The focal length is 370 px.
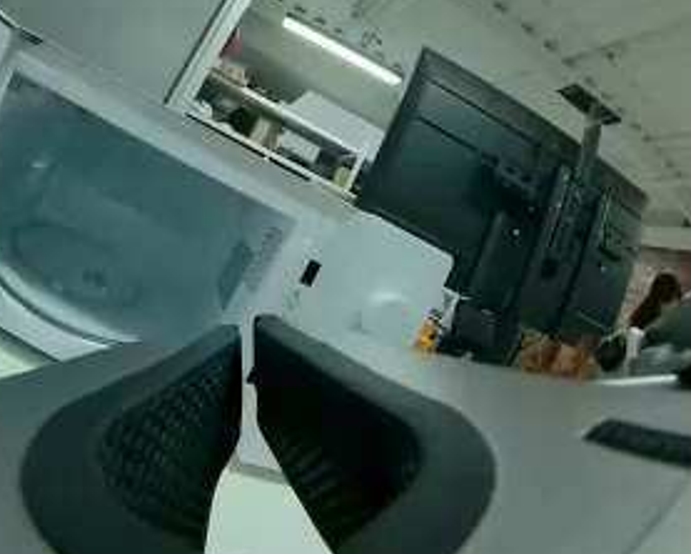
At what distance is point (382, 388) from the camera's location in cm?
8.4

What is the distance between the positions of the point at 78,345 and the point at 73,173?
0.976 feet

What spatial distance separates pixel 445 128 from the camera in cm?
118.3

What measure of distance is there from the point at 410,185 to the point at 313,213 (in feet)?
2.956

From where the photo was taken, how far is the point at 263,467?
0.350m

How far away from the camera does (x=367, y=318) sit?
0.337m

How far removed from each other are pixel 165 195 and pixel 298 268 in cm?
28.2

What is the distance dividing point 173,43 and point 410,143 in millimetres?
774

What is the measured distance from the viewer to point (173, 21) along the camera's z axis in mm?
667

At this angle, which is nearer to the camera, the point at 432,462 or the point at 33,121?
the point at 432,462

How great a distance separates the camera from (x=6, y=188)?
1.079 ft

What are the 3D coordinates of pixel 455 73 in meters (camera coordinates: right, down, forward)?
(0.404, -0.655, 1.166)

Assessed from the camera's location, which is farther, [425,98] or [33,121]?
[425,98]

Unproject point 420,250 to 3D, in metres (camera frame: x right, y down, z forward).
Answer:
(0.067, -0.022, 0.347)

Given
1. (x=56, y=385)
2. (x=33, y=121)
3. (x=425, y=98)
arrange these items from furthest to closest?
1. (x=425, y=98)
2. (x=33, y=121)
3. (x=56, y=385)

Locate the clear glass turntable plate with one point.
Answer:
(71, 260)

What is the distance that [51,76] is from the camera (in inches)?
8.36

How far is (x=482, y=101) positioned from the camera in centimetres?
121.1
